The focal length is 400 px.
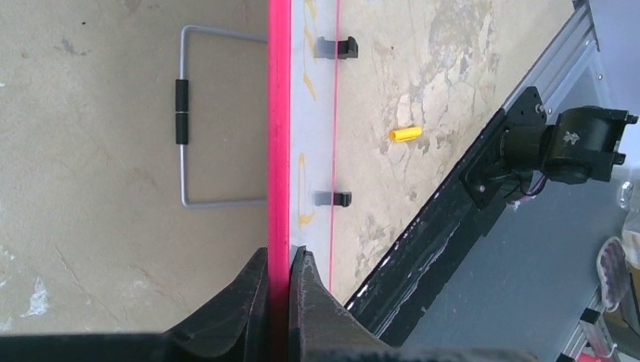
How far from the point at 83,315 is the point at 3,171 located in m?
0.12

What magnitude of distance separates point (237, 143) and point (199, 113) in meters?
0.04

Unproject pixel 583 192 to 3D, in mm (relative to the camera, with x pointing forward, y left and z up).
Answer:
(747, -486, -21)

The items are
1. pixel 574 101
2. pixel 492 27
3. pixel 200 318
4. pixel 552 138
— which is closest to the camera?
pixel 200 318

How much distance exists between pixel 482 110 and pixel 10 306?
1.851ft

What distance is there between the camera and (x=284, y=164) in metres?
0.11

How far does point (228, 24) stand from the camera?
34.6 cm

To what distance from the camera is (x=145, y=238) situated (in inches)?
12.85

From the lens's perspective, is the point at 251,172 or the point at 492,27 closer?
the point at 251,172

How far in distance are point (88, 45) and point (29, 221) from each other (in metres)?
0.14

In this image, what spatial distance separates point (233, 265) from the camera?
375mm

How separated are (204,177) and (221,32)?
0.412 feet

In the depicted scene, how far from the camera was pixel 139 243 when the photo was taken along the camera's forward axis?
32.4 cm

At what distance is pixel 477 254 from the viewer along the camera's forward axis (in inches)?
23.04

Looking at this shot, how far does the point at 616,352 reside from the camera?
88.8 centimetres

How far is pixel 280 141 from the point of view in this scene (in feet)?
0.34

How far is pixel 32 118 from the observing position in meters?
0.27

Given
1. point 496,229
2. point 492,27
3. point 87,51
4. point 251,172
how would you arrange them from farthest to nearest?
1. point 496,229
2. point 492,27
3. point 251,172
4. point 87,51

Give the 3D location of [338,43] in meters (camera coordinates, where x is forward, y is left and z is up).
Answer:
(0.411, -0.018, 0.141)

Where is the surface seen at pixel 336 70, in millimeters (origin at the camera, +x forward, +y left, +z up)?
(411, -16, 112)

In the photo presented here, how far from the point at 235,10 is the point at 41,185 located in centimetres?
21.1

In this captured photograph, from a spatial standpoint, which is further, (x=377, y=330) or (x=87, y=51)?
(x=377, y=330)

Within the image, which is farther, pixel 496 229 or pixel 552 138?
pixel 496 229
